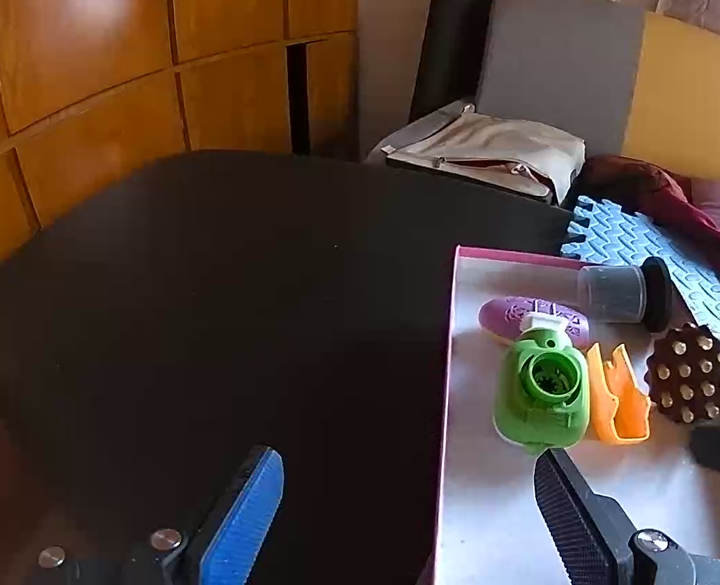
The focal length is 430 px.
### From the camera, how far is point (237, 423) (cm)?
25.5 cm

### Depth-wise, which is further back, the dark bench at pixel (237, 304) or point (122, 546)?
the dark bench at pixel (237, 304)

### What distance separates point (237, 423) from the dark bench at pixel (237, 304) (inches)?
4.9 in

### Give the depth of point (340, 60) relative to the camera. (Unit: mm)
1240 mm

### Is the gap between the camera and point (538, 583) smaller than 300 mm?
yes

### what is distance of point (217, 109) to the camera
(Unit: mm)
908 mm

